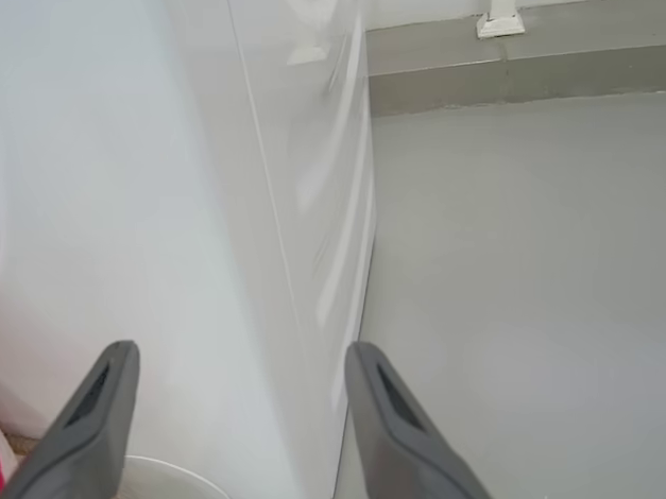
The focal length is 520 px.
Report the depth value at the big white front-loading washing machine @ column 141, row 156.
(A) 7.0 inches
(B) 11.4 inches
(A) 7.0 inches
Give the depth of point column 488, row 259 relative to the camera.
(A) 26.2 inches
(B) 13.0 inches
(A) 26.2 inches
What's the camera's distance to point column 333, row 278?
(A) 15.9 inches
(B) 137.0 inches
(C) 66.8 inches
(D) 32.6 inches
(A) 15.9 inches
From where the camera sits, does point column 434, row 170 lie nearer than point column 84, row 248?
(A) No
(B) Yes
(A) No
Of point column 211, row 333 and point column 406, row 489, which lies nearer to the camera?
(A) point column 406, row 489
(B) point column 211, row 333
(A) point column 406, row 489
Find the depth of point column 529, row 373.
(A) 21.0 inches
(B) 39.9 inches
(A) 21.0 inches
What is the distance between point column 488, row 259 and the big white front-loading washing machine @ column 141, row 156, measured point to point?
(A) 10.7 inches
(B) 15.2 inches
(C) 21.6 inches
(C) 21.6 inches
